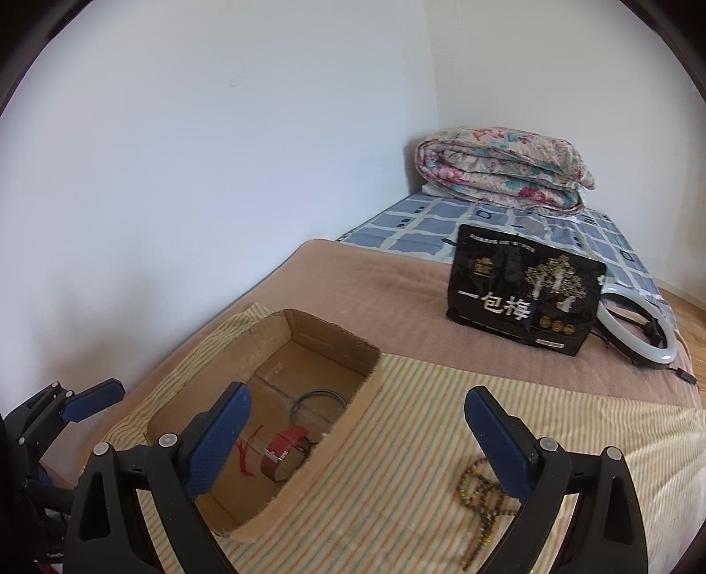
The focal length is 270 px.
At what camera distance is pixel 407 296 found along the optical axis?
0.478 metres

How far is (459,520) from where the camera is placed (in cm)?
18.2

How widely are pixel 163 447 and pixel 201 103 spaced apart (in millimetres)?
521

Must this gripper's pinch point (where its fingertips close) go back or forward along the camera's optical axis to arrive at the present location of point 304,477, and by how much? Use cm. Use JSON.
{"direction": "forward", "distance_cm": 8.1}

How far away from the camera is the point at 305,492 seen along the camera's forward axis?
0.738 feet

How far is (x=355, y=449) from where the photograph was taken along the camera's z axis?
26.2 centimetres

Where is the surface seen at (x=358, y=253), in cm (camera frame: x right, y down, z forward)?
(0.9, -12.1, 61.0)

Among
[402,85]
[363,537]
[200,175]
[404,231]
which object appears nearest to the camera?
[363,537]

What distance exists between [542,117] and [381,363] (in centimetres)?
150.5

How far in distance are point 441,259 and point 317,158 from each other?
1.295 ft

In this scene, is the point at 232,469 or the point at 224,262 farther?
the point at 224,262

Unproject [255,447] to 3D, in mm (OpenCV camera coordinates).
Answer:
(-113, 160, 264)

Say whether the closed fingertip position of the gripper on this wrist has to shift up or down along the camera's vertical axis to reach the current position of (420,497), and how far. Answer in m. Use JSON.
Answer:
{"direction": "down", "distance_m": 0.147}

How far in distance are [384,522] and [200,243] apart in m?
0.500

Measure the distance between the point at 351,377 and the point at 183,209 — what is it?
15.33 inches

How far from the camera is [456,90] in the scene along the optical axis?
104.1 cm

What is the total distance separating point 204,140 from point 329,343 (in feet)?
1.355

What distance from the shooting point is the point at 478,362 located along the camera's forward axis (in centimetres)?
33.9

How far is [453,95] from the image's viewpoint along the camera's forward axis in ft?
3.499

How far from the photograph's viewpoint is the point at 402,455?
25.0cm

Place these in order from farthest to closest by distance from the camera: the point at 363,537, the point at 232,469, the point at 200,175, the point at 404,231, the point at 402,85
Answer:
the point at 402,85 > the point at 404,231 > the point at 200,175 > the point at 232,469 > the point at 363,537

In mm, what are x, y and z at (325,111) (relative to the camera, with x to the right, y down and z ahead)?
(-76, -509, 570)

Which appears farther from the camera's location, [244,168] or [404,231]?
[404,231]

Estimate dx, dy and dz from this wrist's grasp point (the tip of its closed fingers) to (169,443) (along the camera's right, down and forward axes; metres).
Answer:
(-0.060, 0.007, -0.066)

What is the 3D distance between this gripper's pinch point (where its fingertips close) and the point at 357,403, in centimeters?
14.4

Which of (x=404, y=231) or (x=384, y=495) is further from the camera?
(x=404, y=231)

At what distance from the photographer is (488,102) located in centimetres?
98.9
